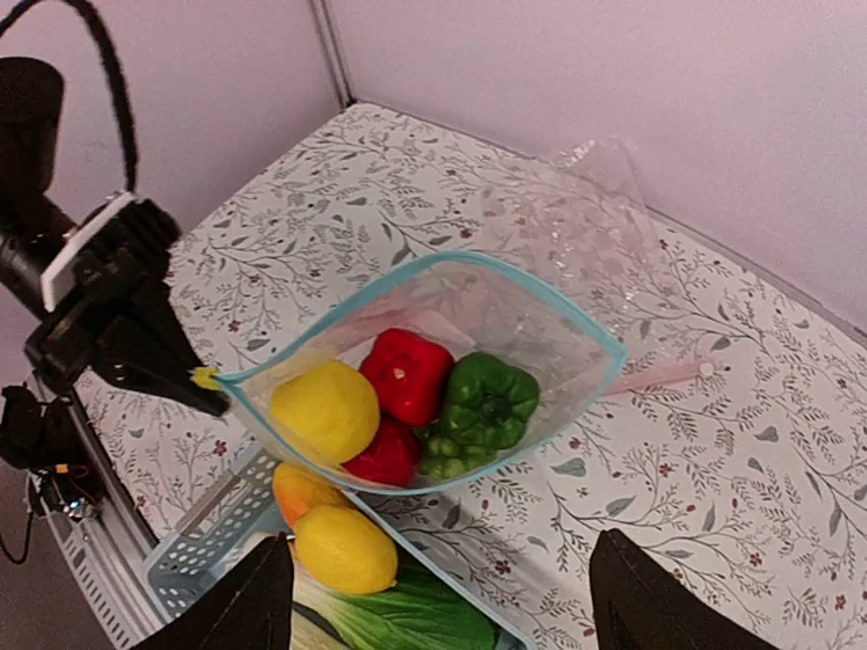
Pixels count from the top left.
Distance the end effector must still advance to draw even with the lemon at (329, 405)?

about 18.1 cm

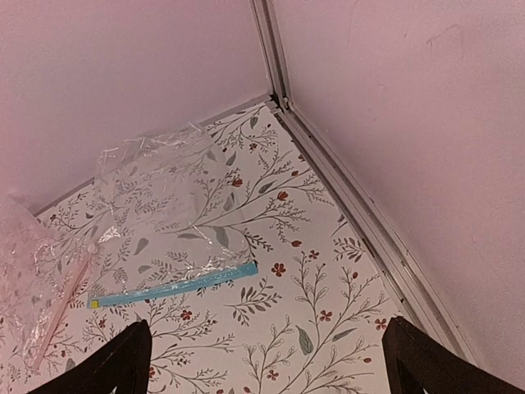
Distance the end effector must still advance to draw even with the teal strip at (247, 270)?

about 20.0 cm

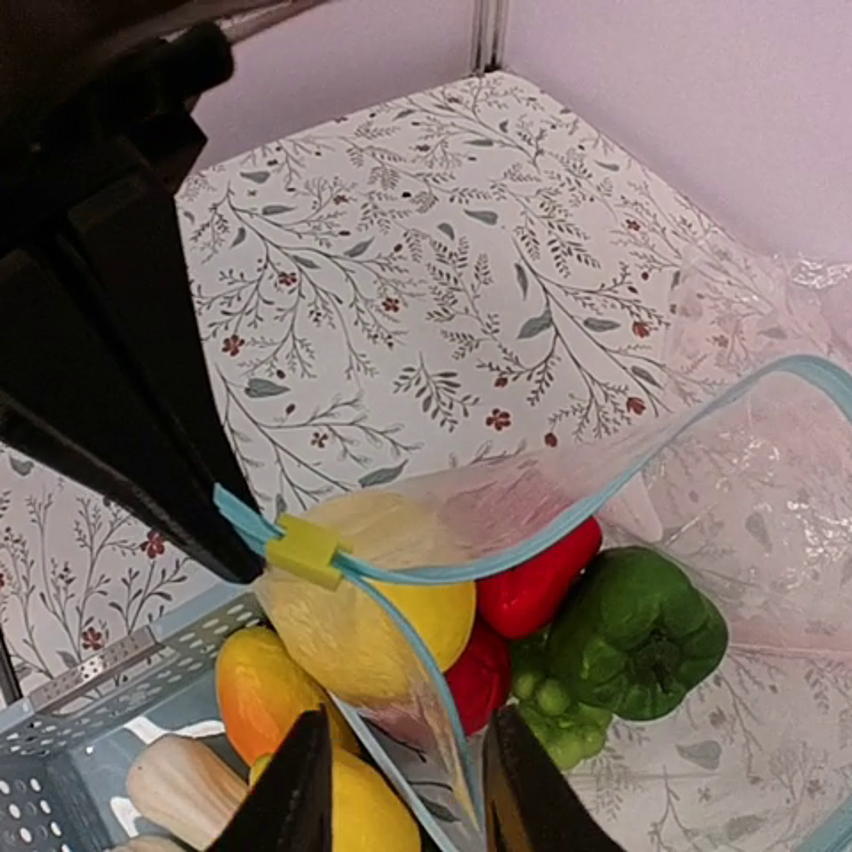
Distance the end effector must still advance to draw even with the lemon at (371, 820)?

about 5.9 cm

